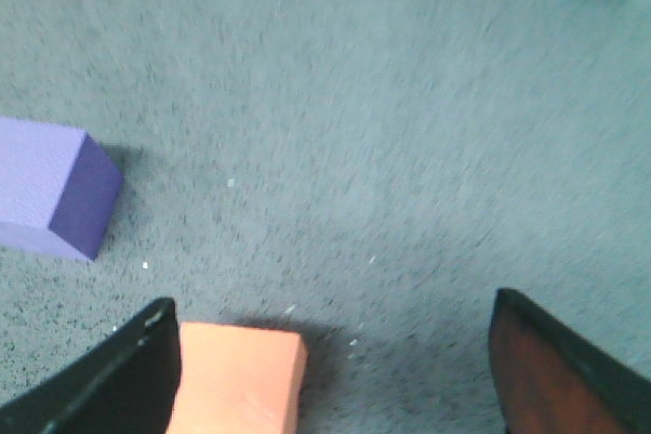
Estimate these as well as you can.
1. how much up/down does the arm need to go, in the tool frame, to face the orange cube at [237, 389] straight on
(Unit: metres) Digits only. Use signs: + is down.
0.103
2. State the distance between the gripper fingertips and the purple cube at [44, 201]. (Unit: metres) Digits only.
0.232
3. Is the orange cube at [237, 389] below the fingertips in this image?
yes
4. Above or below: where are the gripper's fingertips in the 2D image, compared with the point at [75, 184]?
below
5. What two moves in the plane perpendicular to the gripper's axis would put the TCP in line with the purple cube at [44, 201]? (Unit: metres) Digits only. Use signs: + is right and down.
[-0.157, 0.037]
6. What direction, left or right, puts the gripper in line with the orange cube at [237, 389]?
left
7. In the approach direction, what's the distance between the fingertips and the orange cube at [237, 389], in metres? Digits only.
0.101
